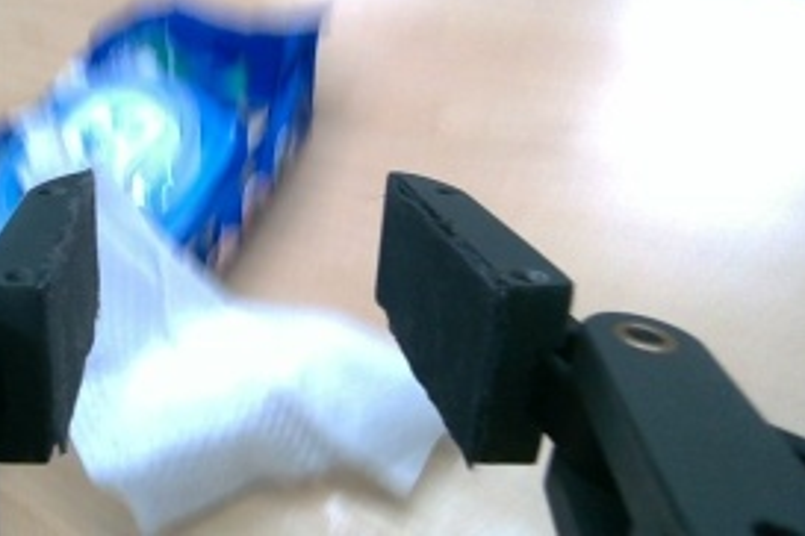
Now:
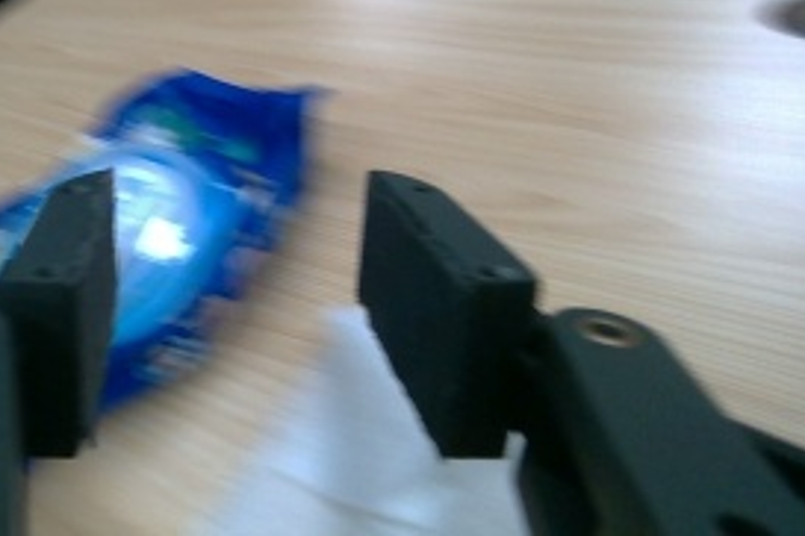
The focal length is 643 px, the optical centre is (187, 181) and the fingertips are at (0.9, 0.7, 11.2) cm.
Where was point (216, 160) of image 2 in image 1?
[214, 93]
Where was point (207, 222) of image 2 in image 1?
[204, 158]
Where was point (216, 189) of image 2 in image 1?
[213, 125]
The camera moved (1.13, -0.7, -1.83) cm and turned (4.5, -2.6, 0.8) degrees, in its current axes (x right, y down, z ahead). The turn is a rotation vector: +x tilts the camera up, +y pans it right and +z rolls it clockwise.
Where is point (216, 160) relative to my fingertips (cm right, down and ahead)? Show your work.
In image 1: (214, 93)
Lens distortion: small
Corrected for the turn = (214, 93) rotated by (-4.5, 2.6, -0.8) degrees = (242, 143)
Shift in x = 242 - 216 = 26 px
Pixels from centre = 242 - 187 = 55 px
Depth = (focal length * move right - pixels from centre * move ahead) / shift = (643 * 1.13 - 55 * (-1.83)) / 26 = (726.59 - (-100.65)) / 26 = 827.24 / 26 = 31.8 cm
Right of the camera = (x - centre x) * depth / focal length = (216 - 187) * 31.8 / 643 = 1.4 cm
Down from the camera = (y - centre y) * depth / focal length = (160 - 181) * 31.8 / 643 = -1.0 cm
From the fingertips = (right, down, depth) - fingertips = (1.4, -1.0, 31.8) - (0.9, 0.7, 11.2) = (0.5, -1.7, 20.6) cm
Between the fingers? no
